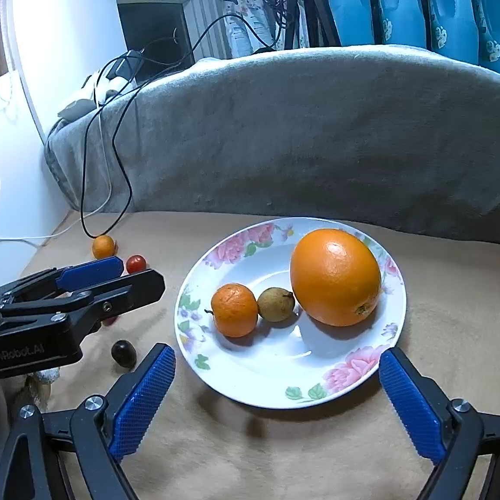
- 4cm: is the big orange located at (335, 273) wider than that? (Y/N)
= Y
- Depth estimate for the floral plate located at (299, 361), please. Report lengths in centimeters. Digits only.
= 18.2
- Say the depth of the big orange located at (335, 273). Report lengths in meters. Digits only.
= 0.163
